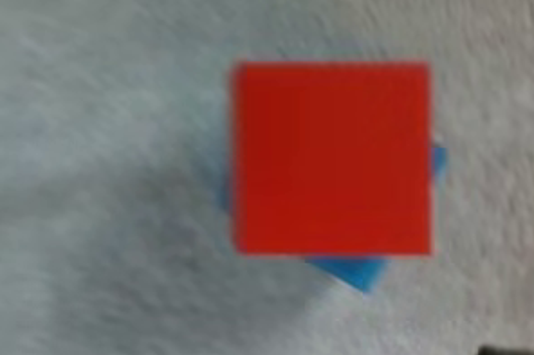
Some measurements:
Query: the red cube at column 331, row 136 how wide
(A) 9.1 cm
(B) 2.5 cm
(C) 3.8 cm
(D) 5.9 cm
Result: (C) 3.8 cm
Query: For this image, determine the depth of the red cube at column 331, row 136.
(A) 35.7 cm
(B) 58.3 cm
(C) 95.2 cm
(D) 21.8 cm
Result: (D) 21.8 cm
